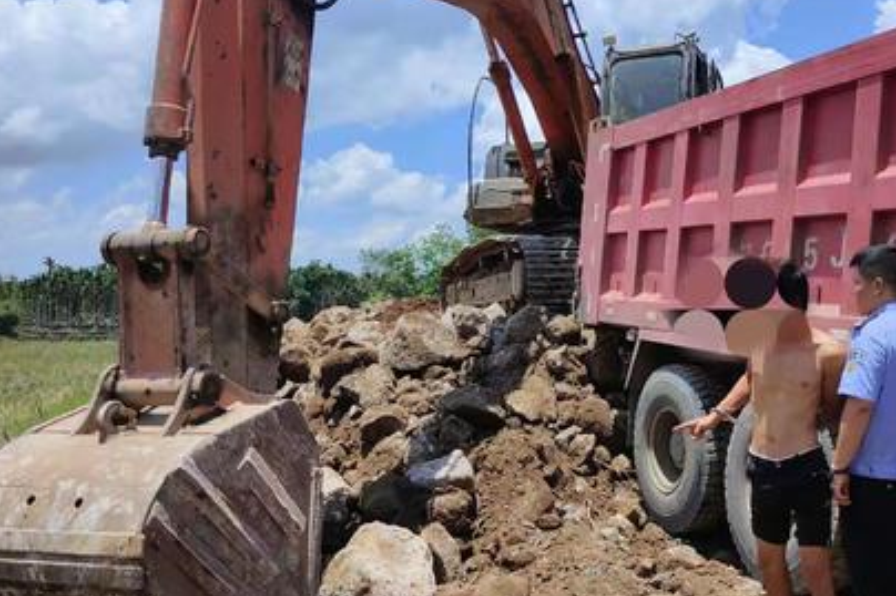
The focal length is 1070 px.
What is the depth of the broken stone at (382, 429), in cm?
612.1
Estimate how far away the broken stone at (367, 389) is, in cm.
684.4
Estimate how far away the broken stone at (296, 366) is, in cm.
792.2
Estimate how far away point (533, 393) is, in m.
6.312
